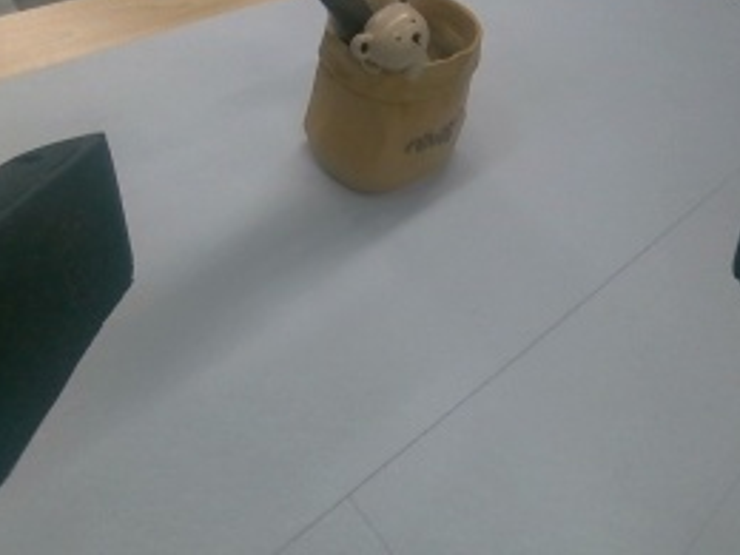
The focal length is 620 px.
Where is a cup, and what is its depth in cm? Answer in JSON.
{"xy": [382, 118], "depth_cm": 28.6}
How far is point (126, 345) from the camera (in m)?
0.250
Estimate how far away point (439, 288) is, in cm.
29.0
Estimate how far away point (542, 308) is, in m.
0.290
